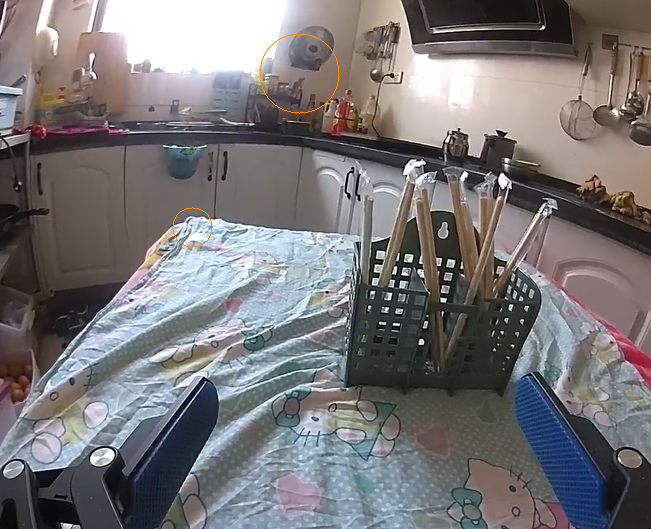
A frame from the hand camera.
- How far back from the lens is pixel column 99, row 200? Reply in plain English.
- In this image, the depth of pixel column 99, row 200 is roughly 4.1 ft.
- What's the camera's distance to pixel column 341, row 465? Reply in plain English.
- The depth of pixel column 341, row 465 is 0.8 ft.
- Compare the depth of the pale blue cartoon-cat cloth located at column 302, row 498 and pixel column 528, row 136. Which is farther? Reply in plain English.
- Of the pale blue cartoon-cat cloth located at column 302, row 498 and pixel column 528, row 136, the one with the larger depth is pixel column 528, row 136.
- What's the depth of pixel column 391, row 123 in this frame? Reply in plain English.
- The depth of pixel column 391, row 123 is 6.4 ft.
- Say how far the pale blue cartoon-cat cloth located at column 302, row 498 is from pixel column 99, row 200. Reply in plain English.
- Between the pale blue cartoon-cat cloth located at column 302, row 498 and pixel column 99, row 200, the distance is 4.8 ft.
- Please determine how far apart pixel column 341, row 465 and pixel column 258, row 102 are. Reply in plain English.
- Straight-line distance, pixel column 341, row 465 to pixel column 258, row 102: 6.7 ft.
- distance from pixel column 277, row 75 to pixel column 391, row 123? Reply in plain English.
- Taking depth into account, pixel column 277, row 75 and pixel column 391, row 123 are 2.4 ft apart.
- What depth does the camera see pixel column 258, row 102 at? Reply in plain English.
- Seen from the camera, pixel column 258, row 102 lies at a depth of 6.3 ft.
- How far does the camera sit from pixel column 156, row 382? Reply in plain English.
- Relative to the camera, pixel column 156, row 382 sits at a depth of 1.0 ft.
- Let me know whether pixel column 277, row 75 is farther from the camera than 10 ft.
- nope
